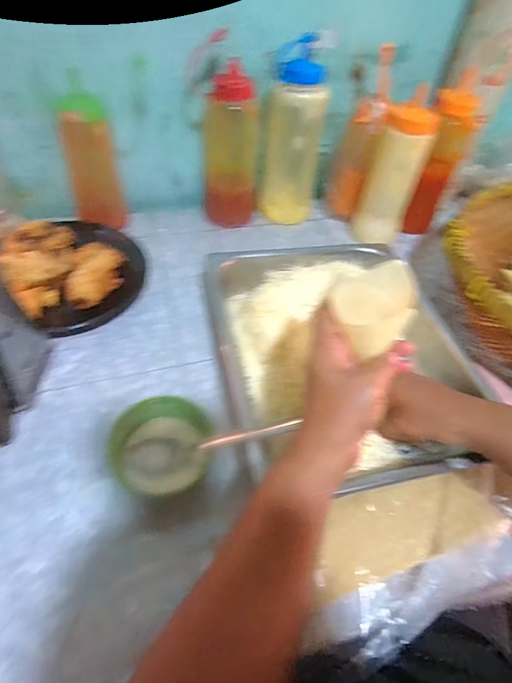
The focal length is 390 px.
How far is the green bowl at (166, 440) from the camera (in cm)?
36.4
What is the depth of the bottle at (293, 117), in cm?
60.4
